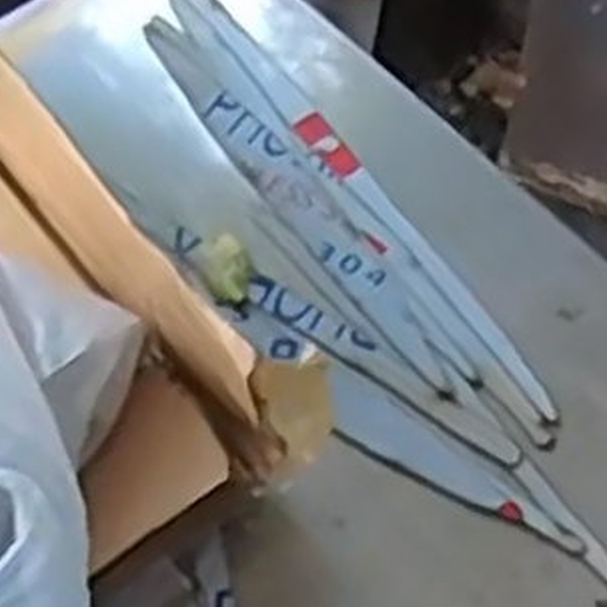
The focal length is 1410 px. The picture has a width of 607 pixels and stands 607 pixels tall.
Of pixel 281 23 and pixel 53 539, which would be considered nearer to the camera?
pixel 53 539

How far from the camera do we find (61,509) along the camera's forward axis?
0.693 m

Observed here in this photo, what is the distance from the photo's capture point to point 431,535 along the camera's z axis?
2.677 ft

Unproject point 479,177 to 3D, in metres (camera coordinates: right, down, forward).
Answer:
(0.119, -0.085, 0.943)

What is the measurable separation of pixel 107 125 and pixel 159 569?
353mm

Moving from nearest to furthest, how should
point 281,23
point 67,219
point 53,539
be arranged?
point 53,539, point 67,219, point 281,23

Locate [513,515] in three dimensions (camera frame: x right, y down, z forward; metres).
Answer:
(0.122, 0.123, 0.809)

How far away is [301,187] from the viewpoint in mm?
966

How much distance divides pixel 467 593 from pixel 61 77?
495 mm

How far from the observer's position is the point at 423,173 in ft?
3.115

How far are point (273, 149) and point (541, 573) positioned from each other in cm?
36.3

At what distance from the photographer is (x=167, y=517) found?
79.9 centimetres

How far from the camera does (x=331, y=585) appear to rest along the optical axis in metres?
0.813

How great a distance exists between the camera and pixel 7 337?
769mm

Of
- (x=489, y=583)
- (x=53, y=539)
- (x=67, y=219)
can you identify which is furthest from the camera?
(x=67, y=219)

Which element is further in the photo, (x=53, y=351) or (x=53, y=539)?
(x=53, y=351)

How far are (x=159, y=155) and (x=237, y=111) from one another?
0.210 ft

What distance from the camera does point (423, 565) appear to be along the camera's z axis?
811mm

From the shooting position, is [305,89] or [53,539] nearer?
[53,539]

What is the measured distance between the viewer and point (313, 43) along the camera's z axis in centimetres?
102.8

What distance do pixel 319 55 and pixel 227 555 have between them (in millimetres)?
384

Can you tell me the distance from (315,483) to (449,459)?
0.081 metres

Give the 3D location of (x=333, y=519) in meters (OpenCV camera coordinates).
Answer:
(0.018, 0.127, 0.829)
